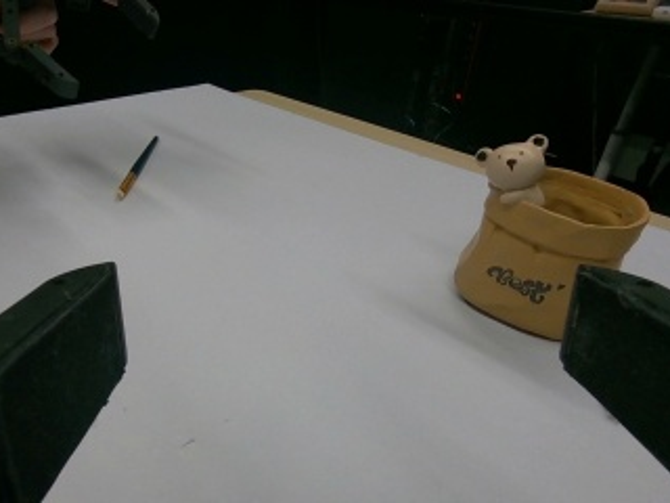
Prompt: How much distance lies between pixel <273, 110> and pixel <206, 116>, point to point (millimeters)? Digits only.
Response: 93

Prompt: How much distance lies between the brush located at <139, 170> and the pot located at <543, 252>, point to point (millimeters)? Digits only.
Response: 348

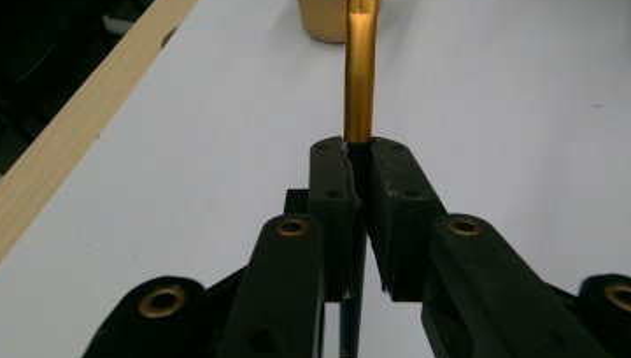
Prompt: How much distance lies between pixel <13, 134> and the long golden-orange metal ferrule located at <358, 74>, point to point (millimeters)? Digits only.
Response: 1629

Prompt: How much distance lies between pixel <242, 167> and pixel <567, 272>, point to point (millimeters)? Digits only.
Response: 218

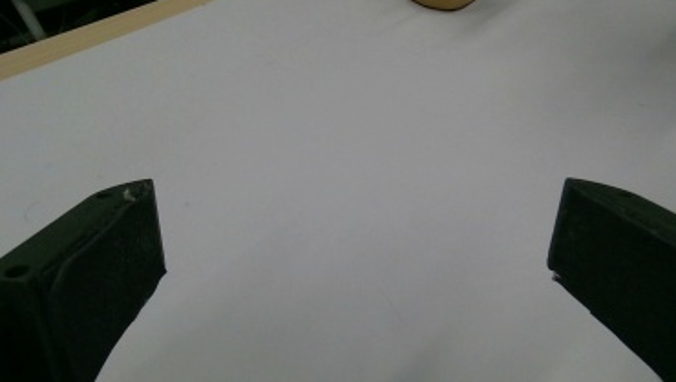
Prompt: How much distance lies between pixel <572, 68> and pixel <306, 28>, point to point (millimeters)? Digits only.
Response: 226

Prompt: How much distance lies between pixel <337, 362> and pixel <101, 150>, point to point (millimeters)? Digits only.
Response: 204

